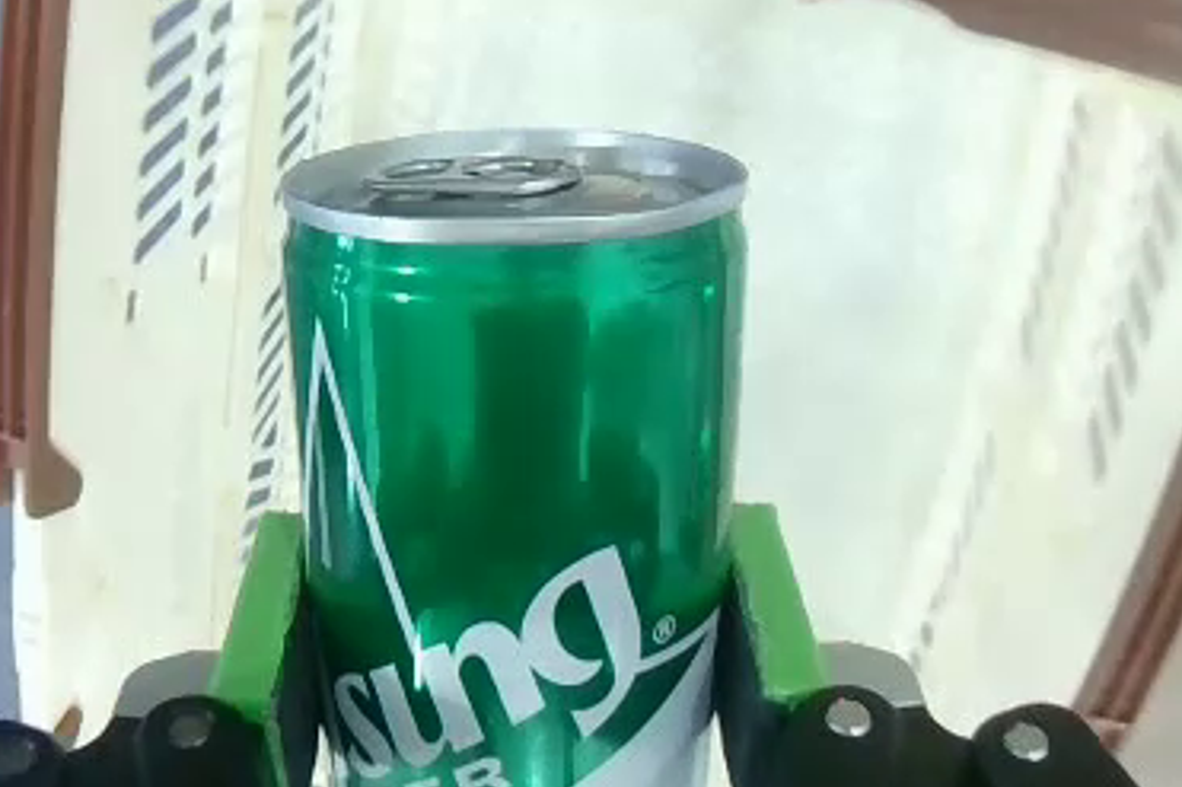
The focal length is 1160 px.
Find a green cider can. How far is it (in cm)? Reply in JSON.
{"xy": [511, 297], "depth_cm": 10.6}
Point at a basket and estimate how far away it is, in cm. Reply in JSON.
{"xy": [1043, 176], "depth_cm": 34.8}
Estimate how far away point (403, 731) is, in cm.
11.9
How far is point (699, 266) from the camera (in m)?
0.111
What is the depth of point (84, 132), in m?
0.239
